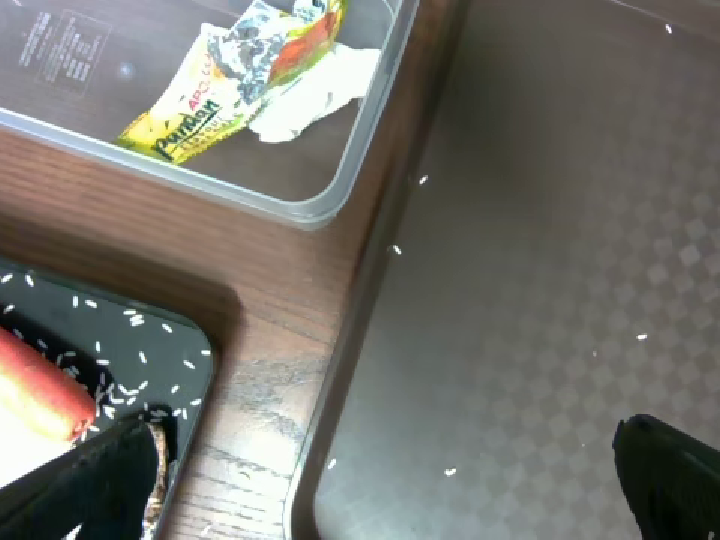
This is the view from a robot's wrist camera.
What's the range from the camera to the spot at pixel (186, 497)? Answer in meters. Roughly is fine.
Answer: About 0.28m.
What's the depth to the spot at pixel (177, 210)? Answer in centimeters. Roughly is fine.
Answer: 30cm.
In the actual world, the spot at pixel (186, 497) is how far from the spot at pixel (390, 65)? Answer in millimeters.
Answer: I'd say 258mm.
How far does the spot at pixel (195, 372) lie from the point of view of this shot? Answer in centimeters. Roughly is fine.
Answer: Roughly 28cm.
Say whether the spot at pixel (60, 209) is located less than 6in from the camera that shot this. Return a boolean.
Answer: False
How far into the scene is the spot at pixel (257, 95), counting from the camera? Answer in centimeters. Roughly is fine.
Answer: Somewhere near 26cm.
